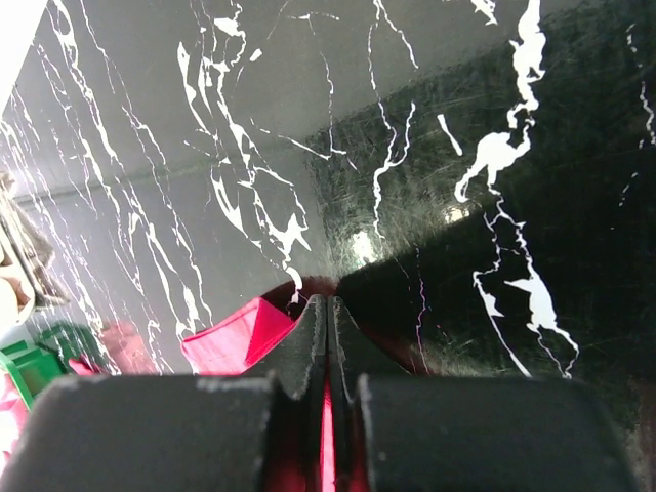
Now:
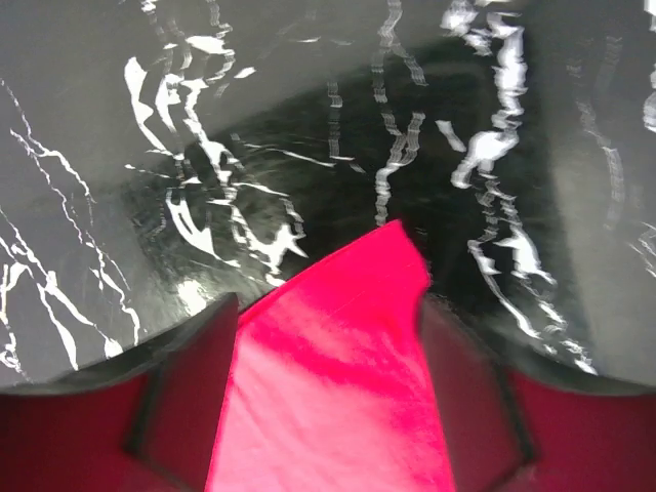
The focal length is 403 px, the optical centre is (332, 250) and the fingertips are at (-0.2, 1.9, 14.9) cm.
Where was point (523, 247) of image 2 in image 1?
[536, 292]
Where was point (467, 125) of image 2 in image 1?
[473, 122]
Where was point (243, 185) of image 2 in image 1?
[260, 169]
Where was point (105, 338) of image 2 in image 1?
[183, 286]
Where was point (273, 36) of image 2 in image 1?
[274, 14]
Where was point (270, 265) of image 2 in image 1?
[283, 252]
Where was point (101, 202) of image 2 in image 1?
[173, 171]
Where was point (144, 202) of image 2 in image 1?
[197, 176]
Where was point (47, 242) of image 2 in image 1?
[147, 199]
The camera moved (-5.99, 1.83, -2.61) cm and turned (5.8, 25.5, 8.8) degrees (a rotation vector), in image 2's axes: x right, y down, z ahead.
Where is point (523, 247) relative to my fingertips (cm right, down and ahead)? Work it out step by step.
In image 1: (536, 292)
Lens distortion: small
Without the rotation = (536, 292) rotated by (-5.8, -25.5, -8.8) degrees = (350, 312)
Shift in x = 350 - 523 = -173 px
Pixels from centre = 350 - 332 = 18 px
Depth = (focal length * move right - pixels from centre * move ahead) / shift = (403 * (-5.99) - 18 * (-2.61)) / (-173) = (-2413.97 - (-46.98)) / (-173) = -2366.99 / (-173) = 13.7 cm
Right of the camera = (x - centre x) * depth / focal length = (523 - 332) * 13.7 / 403 = 6.5 cm
Down from the camera = (y - centre y) * depth / focal length = (247 - 250) * 13.7 / 403 = -0.1 cm
From the fingertips = (right, down, depth) - fingertips = (6.5, -0.1, 13.7) - (-0.2, 1.9, 14.9) = (6.7, -2.0, -1.2) cm
Is that point where the fingertips would close? no
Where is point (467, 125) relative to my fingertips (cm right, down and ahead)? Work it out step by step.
In image 1: (473, 122)
Lens distortion: small
Without the rotation = (473, 122) rotated by (-5.8, -25.5, -8.8) degrees = (271, 165)
Shift in x = 271 - 467 = -196 px
Pixels from centre = 271 - 332 = -61 px
Depth = (focal length * move right - pixels from centre * move ahead) / shift = (403 * (-5.99) - (-61) * (-2.61)) / (-196) = (-2413.97 - 159.21) / (-196) = -2573.18 / (-196) = 13.1 cm
Right of the camera = (x - centre x) * depth / focal length = (467 - 332) * 13.1 / 403 = 4.4 cm
Down from the camera = (y - centre y) * depth / focal length = (125 - 250) * 13.1 / 403 = -4.1 cm
From the fingertips = (right, down, depth) - fingertips = (4.4, -4.1, 13.1) - (-0.2, 1.9, 14.9) = (4.6, -6.0, -1.8) cm
Is that point where the fingertips would close? no
